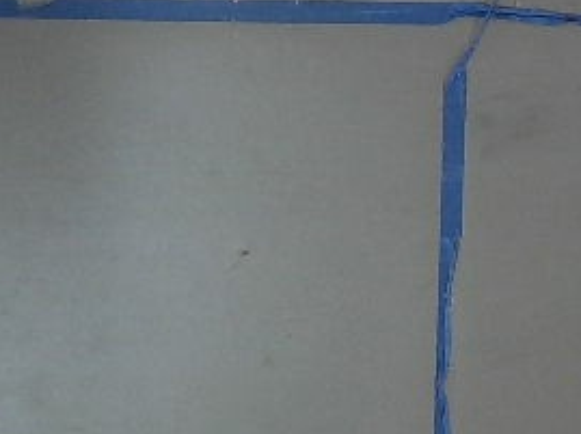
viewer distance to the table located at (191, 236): 46 centimetres
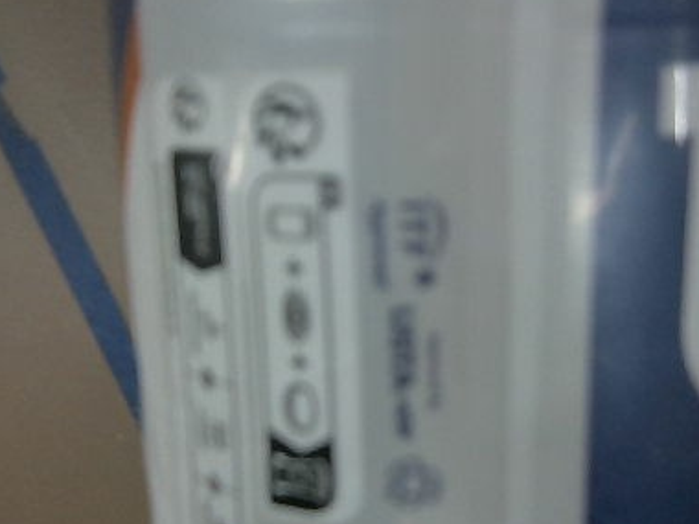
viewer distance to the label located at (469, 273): 8 centimetres
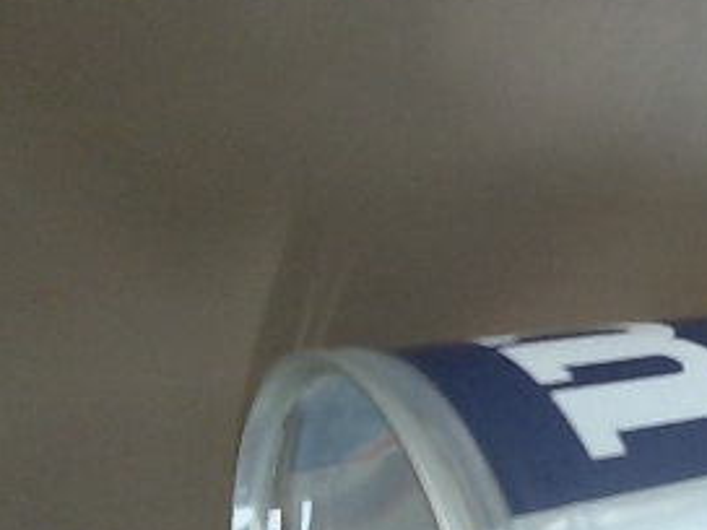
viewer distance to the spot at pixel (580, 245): 21 centimetres
